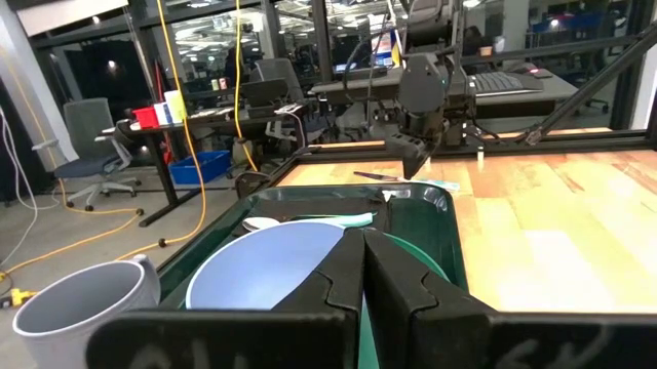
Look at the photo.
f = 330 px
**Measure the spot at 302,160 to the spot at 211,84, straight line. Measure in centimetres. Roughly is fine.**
324cm

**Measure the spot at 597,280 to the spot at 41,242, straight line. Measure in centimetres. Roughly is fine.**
348cm

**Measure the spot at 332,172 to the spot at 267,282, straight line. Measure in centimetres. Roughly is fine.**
46cm

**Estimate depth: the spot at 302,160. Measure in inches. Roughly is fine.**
34in

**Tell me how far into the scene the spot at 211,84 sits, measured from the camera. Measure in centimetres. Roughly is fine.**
366cm

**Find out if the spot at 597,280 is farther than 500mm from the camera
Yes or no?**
no

